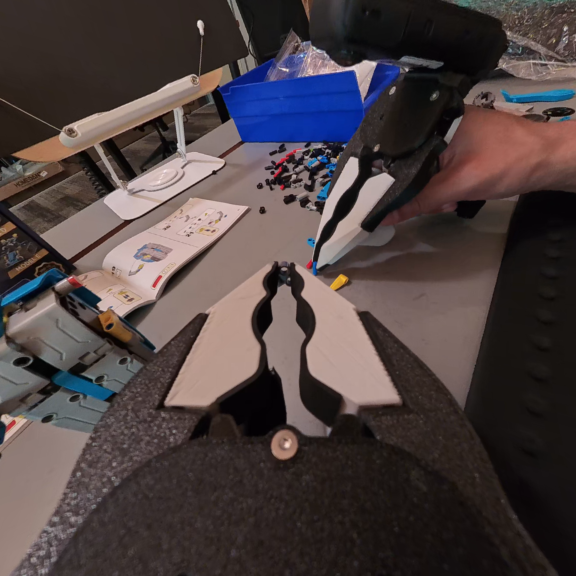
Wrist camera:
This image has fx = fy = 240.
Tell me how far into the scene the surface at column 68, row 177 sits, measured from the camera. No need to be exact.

3.03 meters

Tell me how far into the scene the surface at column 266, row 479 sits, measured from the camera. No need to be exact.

0.05 meters

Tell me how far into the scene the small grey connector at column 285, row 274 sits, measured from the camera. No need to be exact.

0.14 meters

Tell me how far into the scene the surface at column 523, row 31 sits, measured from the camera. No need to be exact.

0.43 meters

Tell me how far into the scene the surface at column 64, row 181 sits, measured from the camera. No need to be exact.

2.96 meters

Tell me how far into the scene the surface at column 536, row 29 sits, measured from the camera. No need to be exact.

0.42 meters

